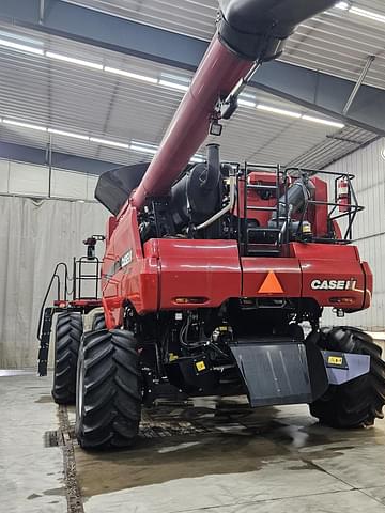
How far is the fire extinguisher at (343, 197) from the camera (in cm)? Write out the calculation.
Edge pixels: (343, 178), (344, 212)
Actual size ≈ 36.2 cm
Apparent size = √((344 - 343)² + (212 - 178)²) = 34 px
Focal length ≈ 510 px
Depth = focal length · actual size / apparent size = 510 · 36.2 / 34 = 543.0 cm
